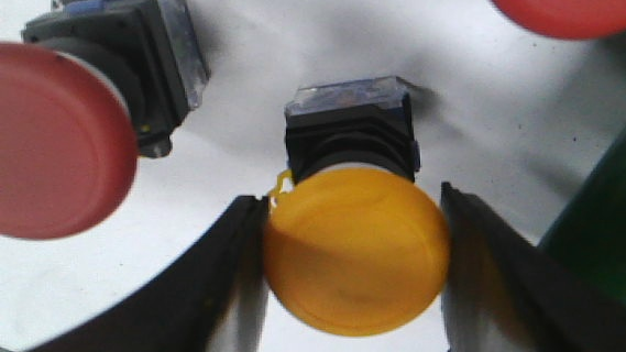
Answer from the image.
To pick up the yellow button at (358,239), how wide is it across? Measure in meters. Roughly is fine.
0.04 m

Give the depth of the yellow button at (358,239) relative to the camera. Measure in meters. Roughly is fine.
0.11 m

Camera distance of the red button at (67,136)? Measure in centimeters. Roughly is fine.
9 cm

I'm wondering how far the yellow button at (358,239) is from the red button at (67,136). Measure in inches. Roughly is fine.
2 in

